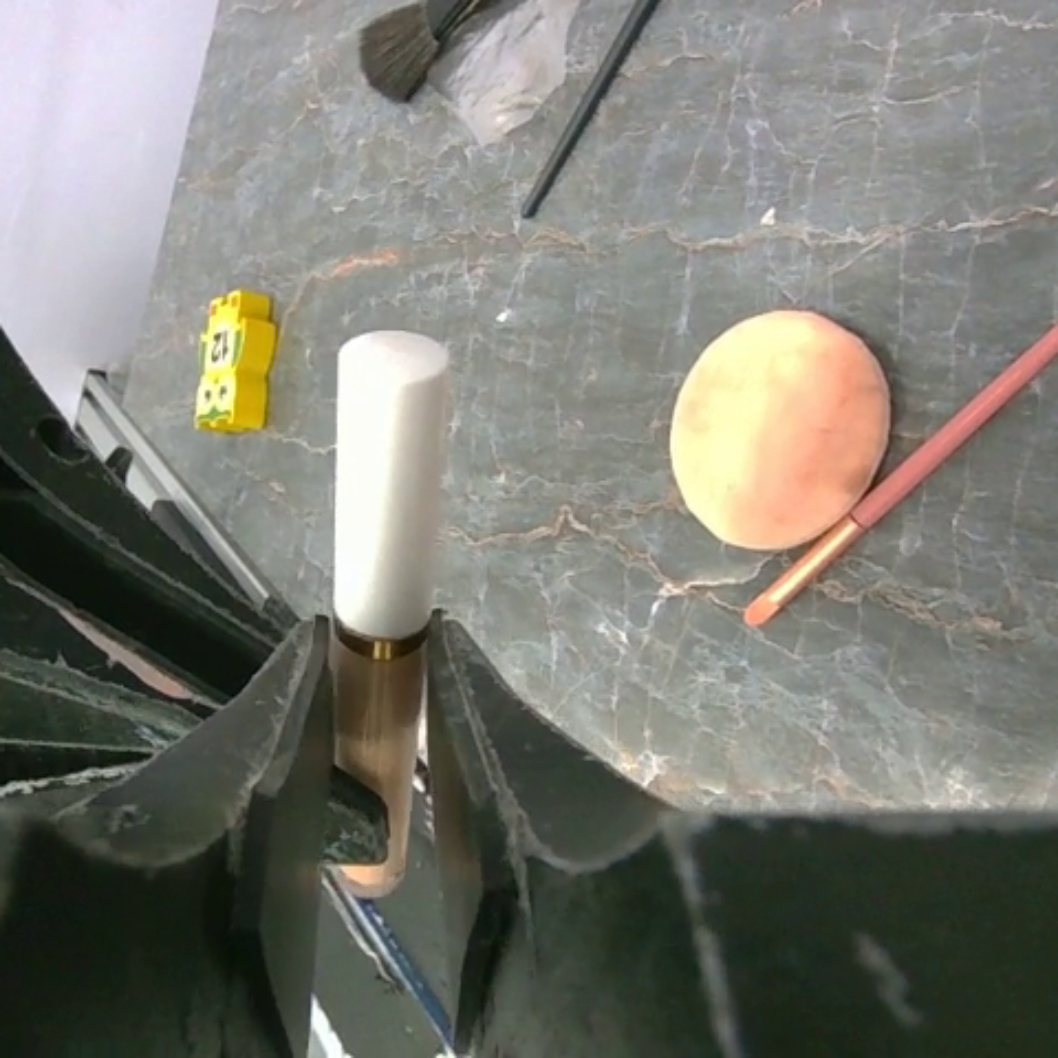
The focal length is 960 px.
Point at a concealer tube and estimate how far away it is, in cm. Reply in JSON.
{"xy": [389, 397], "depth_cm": 10.9}
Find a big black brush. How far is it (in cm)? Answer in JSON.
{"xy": [415, 54], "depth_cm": 38.2}
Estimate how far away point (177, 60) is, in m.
0.667
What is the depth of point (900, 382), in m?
0.222
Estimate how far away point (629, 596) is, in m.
0.283
